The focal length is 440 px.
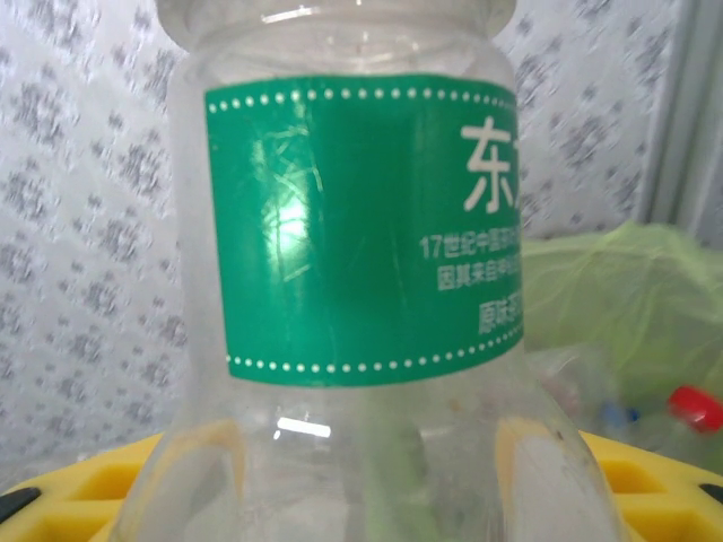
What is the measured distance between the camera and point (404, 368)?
0.326 ft

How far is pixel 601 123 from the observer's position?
401 millimetres

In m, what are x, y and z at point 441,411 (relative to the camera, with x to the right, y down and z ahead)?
(0.019, 0.035, 0.110)

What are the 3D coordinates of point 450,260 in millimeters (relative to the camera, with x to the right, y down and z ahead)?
(19, -2, 97)

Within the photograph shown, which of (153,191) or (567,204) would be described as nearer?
(153,191)

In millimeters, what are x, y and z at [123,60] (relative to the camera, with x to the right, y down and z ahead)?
(-190, -168, 347)

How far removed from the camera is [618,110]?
39.5cm

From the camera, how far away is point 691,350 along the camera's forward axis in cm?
29.3

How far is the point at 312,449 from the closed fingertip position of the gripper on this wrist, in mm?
15

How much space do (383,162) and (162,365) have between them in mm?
544

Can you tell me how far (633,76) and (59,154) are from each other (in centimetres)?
50.8

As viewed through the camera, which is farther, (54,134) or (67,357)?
(67,357)

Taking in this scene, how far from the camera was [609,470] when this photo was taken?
2.78 inches

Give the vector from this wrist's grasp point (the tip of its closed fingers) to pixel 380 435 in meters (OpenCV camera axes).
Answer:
(0.003, 0.003, 0.011)

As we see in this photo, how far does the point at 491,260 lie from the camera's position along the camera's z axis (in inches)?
4.01

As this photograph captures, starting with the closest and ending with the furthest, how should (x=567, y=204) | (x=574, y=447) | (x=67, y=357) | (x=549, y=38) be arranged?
(x=574, y=447)
(x=549, y=38)
(x=567, y=204)
(x=67, y=357)

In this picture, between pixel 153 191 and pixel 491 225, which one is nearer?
pixel 491 225

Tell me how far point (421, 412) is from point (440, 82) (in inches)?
3.00

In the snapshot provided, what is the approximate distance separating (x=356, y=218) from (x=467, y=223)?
0.025m

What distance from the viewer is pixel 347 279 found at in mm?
93

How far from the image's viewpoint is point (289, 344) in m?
0.095

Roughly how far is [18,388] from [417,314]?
2.177ft

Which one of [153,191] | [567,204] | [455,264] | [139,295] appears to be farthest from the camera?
[139,295]

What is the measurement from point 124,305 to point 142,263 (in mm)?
67

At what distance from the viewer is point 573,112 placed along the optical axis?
0.393 metres

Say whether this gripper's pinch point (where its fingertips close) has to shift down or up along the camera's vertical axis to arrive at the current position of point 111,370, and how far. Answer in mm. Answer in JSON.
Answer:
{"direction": "down", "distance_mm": 90}

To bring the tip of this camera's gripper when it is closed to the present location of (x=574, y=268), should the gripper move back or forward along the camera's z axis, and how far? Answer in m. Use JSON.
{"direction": "forward", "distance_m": 0.227}
